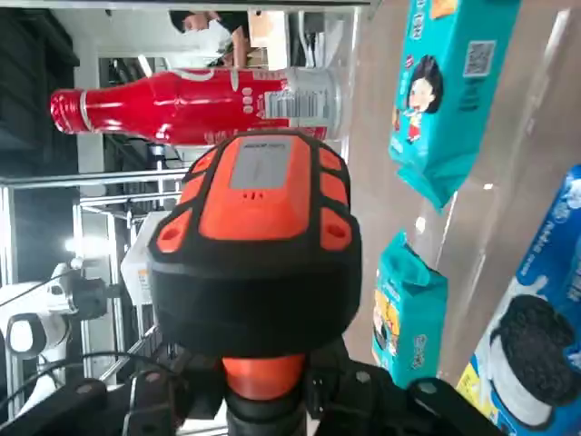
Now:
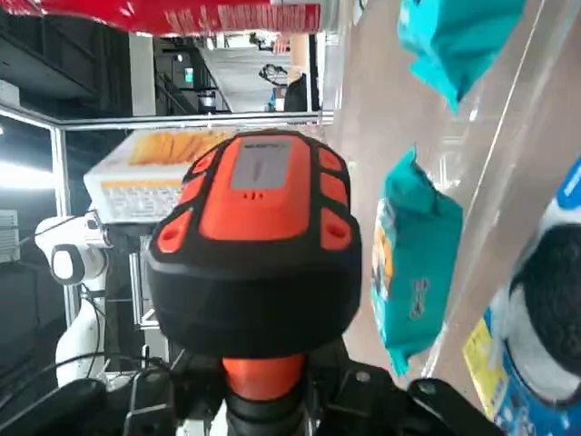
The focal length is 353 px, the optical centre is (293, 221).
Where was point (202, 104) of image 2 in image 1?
[153, 154]
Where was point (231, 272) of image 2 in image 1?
on the gripper
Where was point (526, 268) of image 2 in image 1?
[501, 323]
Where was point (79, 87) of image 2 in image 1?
[20, 140]
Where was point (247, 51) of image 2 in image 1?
hidden
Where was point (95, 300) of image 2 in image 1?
[54, 371]
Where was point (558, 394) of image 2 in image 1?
[537, 419]
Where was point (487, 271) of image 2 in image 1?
[469, 325]
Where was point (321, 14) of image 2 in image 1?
[327, 132]
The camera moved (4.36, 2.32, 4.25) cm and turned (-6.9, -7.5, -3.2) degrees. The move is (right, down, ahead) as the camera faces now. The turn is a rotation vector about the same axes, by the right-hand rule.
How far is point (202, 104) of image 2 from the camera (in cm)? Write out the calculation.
Same point in image 1: (153, 154)
Lens distortion: small
Without the rotation = (153, 154) rotated by (6.9, 7.5, 3.2) degrees = (206, 106)
Parallax in x = 206 − 202 = 4 px, too small to triangulate
Depth ≈ 652.0 cm
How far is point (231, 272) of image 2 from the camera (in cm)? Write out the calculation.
Same point in image 1: it moves with the camera, so can't triangulate
Depth ≈ 7.4 cm
